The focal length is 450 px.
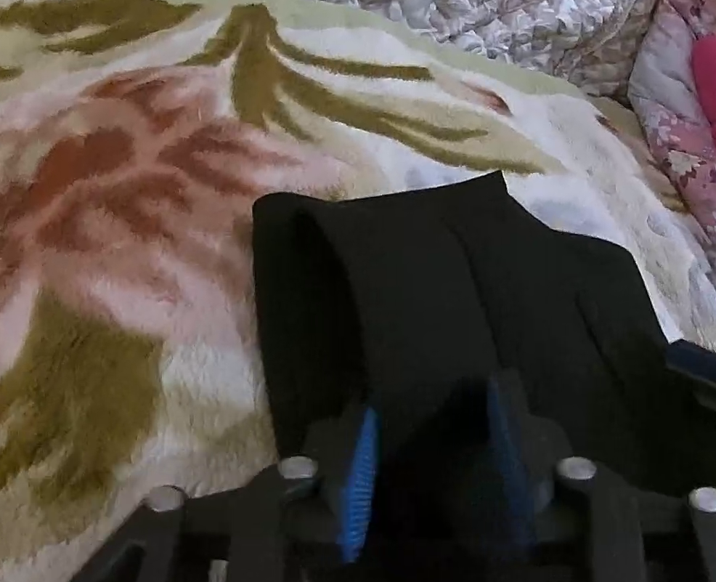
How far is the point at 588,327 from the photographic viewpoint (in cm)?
16.9

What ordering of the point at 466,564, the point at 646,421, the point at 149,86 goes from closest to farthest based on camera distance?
the point at 466,564, the point at 646,421, the point at 149,86

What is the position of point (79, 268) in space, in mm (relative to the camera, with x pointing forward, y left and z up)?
(128, 94, 6)

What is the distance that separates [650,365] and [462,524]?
11.9 cm

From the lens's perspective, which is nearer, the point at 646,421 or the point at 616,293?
the point at 646,421

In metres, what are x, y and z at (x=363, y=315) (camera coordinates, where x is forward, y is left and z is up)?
(0.123, -0.001, -0.007)

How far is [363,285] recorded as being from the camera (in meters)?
0.128

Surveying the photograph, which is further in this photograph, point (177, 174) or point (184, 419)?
point (177, 174)

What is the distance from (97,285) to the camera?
12.8 cm

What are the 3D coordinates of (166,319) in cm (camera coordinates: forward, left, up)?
(13.2, 6.1, -0.9)

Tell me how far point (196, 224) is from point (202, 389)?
6.4 cm

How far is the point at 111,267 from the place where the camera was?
5.22 inches

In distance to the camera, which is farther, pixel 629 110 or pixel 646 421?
pixel 629 110

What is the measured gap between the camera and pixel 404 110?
270 mm

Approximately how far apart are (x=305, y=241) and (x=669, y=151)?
1.638ft

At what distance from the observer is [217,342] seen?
135 mm

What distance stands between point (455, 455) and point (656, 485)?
0.312 ft

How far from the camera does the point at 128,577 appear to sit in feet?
0.191

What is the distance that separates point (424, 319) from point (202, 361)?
0.069m

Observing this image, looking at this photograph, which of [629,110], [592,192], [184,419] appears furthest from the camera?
[629,110]

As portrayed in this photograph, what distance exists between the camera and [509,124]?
30.6 centimetres

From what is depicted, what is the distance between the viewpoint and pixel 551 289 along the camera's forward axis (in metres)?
0.175

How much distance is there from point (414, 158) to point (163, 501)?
0.714 feet
